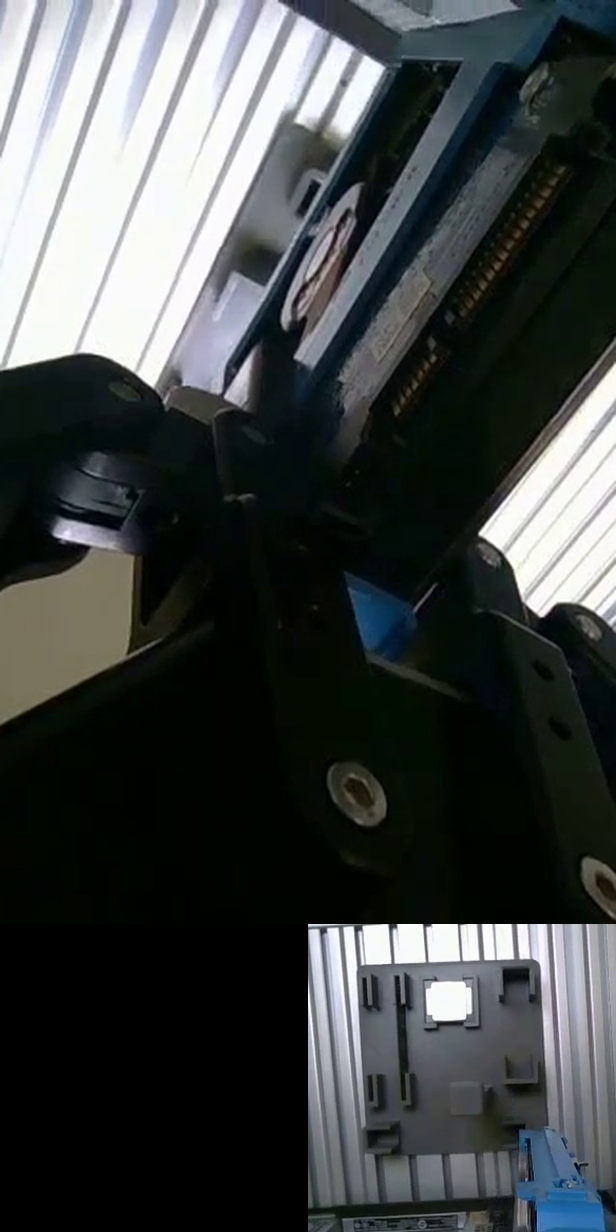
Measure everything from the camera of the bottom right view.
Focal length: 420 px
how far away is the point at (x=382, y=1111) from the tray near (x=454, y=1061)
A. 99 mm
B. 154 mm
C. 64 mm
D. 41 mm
A
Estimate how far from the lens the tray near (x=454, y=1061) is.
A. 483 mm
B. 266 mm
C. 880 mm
A
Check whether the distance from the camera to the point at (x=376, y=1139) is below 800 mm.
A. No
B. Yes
B
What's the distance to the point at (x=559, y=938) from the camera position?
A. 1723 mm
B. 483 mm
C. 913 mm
B
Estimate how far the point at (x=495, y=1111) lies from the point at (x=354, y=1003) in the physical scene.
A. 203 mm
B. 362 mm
A
